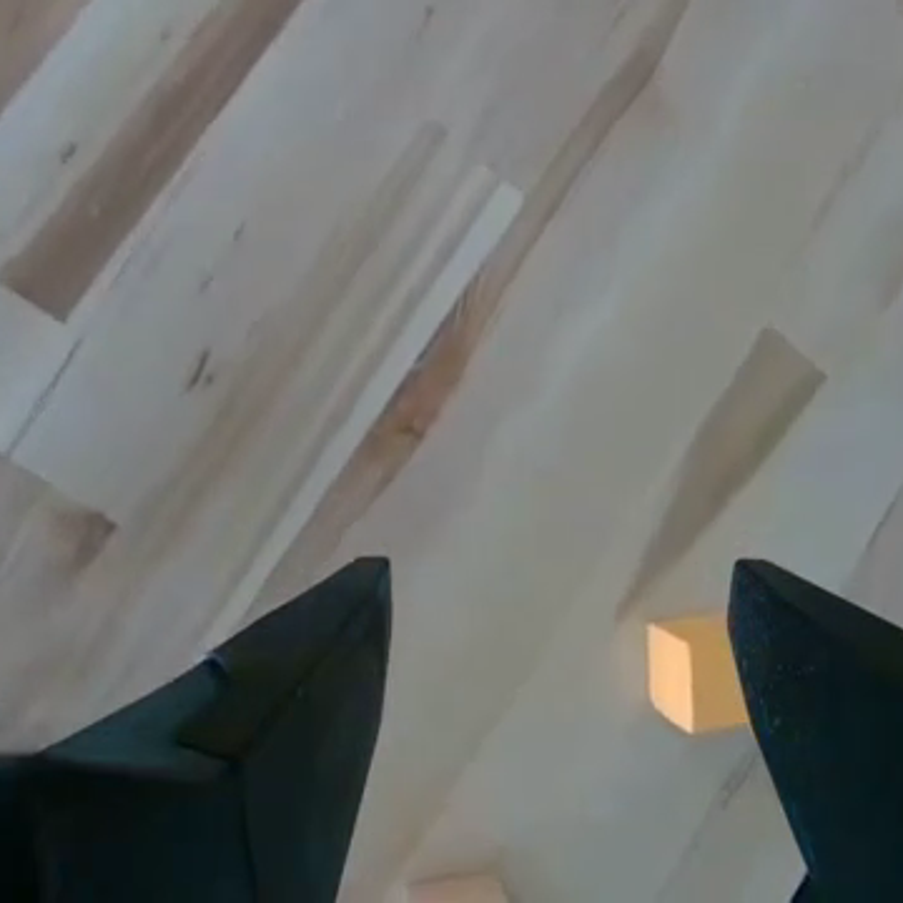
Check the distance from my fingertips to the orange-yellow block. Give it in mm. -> 156 millimetres.
